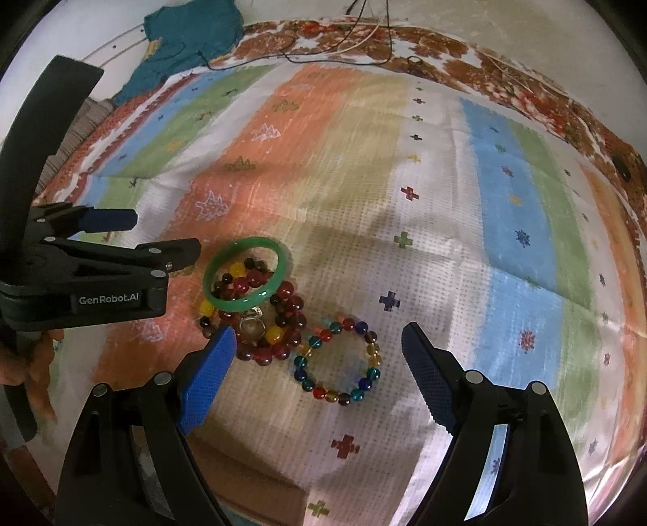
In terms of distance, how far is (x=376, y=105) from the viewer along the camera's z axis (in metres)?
0.315

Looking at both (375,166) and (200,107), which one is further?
(200,107)

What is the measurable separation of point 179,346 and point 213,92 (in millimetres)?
463

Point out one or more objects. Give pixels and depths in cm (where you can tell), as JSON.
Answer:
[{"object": "smooth green jade bangle", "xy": [246, 273]}, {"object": "brown floral cloth", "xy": [445, 45]}, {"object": "striped woven blanket", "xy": [506, 251], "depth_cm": 20.1}, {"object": "multicoloured glass-bead bracelet", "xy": [340, 360]}]

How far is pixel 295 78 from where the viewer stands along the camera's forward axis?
0.363 meters

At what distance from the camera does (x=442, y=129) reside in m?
0.290

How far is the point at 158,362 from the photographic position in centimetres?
16.4

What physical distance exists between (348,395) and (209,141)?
0.341m

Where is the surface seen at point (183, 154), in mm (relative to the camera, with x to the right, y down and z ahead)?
(-190, -150, 277)

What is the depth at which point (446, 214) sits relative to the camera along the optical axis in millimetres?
219

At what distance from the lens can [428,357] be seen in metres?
0.088

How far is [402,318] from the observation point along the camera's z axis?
0.588 feet

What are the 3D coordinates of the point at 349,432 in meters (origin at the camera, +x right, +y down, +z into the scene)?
(0.019, 0.118, 0.145)

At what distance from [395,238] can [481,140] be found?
25.4 centimetres

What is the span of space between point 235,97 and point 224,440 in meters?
0.477

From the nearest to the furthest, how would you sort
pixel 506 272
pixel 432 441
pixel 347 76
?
pixel 432 441, pixel 506 272, pixel 347 76

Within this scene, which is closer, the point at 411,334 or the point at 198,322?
the point at 411,334

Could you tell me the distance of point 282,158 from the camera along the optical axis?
0.866 feet
